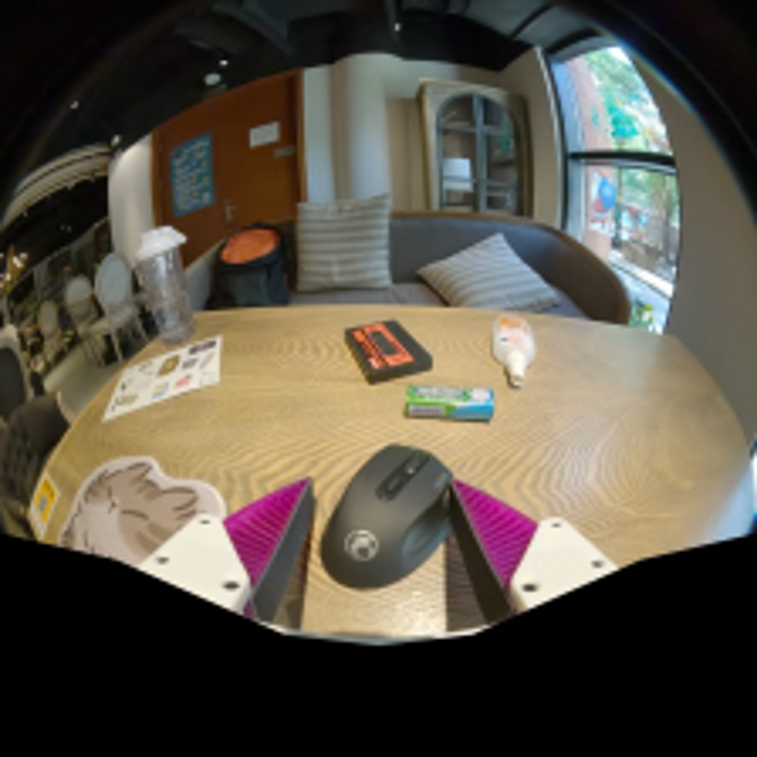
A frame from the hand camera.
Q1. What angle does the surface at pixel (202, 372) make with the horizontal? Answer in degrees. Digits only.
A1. 0

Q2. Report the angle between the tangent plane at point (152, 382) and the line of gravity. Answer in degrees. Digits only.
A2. 90

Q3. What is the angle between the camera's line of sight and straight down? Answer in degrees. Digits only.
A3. 55

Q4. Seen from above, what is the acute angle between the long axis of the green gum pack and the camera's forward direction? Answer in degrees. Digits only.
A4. 78

